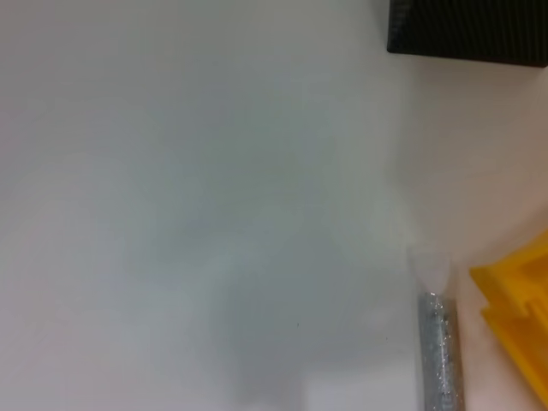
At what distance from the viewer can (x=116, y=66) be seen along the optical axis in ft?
0.728

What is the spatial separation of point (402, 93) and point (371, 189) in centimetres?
4.5

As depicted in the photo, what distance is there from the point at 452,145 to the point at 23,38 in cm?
18.8

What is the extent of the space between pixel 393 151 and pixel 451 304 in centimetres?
6.7

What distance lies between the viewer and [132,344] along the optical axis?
0.203m

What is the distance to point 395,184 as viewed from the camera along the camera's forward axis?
217 millimetres

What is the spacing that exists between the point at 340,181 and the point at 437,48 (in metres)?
0.068

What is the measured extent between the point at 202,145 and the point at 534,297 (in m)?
0.135

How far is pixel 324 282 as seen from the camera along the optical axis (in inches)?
8.25

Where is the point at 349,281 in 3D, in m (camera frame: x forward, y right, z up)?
(0.210, 0.028, -0.030)

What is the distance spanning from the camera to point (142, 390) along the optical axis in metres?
0.200

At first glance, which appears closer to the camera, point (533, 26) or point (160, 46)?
point (533, 26)

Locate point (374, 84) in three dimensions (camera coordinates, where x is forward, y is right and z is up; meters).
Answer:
(0.224, 0.041, 0.053)

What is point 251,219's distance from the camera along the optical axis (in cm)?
21.3

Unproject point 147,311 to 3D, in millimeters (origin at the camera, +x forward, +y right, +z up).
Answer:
(205, -52, -41)

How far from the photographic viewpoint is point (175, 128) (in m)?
0.218

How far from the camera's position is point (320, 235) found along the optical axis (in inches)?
8.37

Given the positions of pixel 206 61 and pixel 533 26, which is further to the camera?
pixel 206 61

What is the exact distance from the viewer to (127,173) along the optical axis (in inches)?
8.43

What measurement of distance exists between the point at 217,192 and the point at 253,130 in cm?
3.0
